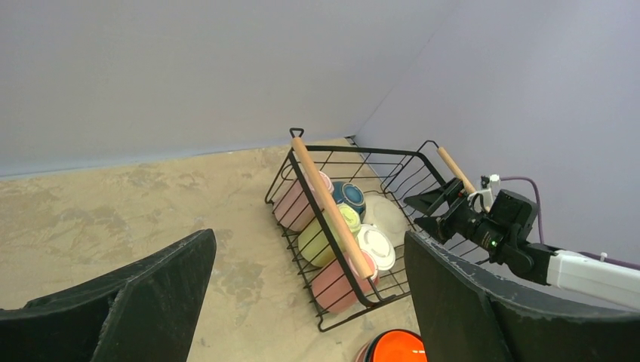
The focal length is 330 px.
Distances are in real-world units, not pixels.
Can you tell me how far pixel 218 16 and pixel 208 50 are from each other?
58mm

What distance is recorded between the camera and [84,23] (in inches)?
15.11

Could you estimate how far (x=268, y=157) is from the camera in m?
0.77

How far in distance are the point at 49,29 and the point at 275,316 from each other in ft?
1.60

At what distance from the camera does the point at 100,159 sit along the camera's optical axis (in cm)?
55.0

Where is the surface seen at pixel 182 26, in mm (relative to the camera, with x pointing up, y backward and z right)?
(220, -454, -199)

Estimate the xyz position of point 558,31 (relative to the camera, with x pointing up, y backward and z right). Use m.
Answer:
(0.316, -0.673, 0.489)

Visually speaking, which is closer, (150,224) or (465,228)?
(150,224)

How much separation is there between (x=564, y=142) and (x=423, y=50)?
41.2 centimetres

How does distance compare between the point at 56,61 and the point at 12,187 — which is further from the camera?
the point at 12,187

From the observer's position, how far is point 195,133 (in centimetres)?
63.4

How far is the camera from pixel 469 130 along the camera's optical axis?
32.72 inches

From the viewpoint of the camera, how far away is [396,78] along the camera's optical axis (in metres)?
0.93

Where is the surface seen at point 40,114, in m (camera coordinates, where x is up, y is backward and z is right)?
(0.092, -0.436, -0.384)

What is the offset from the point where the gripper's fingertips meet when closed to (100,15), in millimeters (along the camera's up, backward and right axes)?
(225, -238, -262)

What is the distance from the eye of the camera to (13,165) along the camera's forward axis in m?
0.47

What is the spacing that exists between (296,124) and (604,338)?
799 mm

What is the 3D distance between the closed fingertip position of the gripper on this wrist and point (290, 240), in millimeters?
513

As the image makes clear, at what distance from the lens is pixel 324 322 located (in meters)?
0.57

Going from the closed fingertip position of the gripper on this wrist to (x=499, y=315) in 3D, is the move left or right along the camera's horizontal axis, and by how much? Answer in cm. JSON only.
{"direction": "right", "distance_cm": 4.4}

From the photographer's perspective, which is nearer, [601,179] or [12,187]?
[12,187]

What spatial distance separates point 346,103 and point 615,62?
22.22 inches

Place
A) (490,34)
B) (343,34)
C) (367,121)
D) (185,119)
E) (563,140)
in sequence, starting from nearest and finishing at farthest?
1. (185,119)
2. (343,34)
3. (563,140)
4. (490,34)
5. (367,121)

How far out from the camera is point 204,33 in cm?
48.3

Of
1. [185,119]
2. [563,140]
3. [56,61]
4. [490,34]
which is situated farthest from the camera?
[490,34]

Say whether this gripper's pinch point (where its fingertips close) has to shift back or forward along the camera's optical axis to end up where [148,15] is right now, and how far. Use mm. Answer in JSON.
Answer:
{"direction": "forward", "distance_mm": 269}

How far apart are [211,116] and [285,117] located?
193mm
